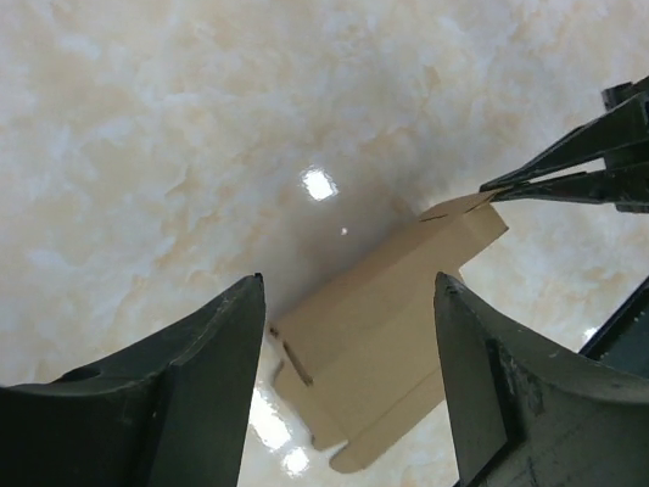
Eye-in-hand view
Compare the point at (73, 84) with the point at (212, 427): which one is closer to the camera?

The point at (212, 427).

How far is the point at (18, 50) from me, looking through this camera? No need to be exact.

Roughly 29 cm.

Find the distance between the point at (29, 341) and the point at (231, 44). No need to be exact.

Roughly 23 cm.

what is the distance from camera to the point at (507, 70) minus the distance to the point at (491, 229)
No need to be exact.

Roughly 13 cm.

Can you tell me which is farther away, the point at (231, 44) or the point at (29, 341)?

The point at (231, 44).

